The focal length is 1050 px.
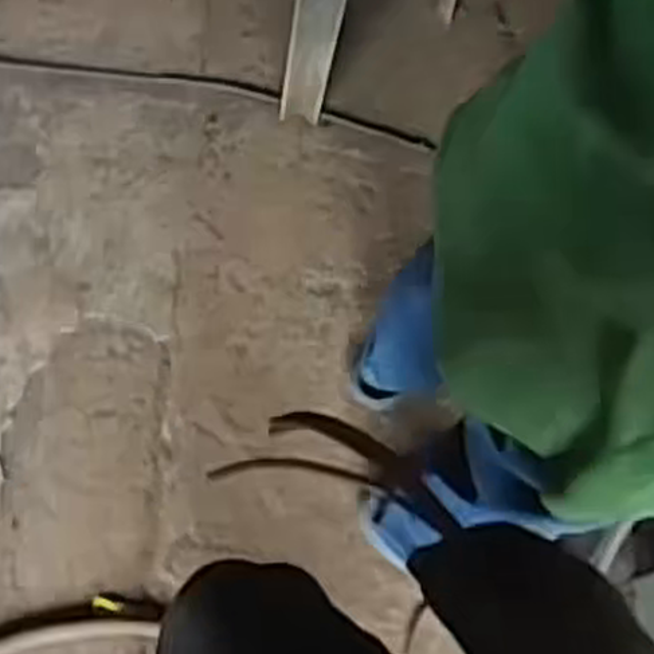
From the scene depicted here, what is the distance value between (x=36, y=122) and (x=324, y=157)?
41.4cm

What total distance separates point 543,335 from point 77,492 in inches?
33.21

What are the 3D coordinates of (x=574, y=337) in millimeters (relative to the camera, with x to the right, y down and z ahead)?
(137, 4, 607)

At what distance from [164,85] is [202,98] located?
0.06m

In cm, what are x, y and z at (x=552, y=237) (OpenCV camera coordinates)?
(12.2, -5.1, 58.4)

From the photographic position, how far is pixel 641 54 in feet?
1.74

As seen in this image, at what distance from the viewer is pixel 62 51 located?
58.12 inches

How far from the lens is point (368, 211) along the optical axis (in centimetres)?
143.9

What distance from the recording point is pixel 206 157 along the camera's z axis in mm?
1451

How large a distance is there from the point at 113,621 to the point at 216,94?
719 millimetres

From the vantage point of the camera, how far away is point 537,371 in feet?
2.11

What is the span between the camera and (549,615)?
47.7cm

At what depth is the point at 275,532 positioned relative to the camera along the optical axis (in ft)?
4.42

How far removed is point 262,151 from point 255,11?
234 millimetres

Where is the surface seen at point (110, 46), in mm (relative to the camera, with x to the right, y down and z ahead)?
(-317, -412, 1486)

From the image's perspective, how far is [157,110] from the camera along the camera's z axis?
1.47 meters

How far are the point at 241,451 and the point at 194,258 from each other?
10.52 inches

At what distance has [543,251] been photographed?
597 millimetres
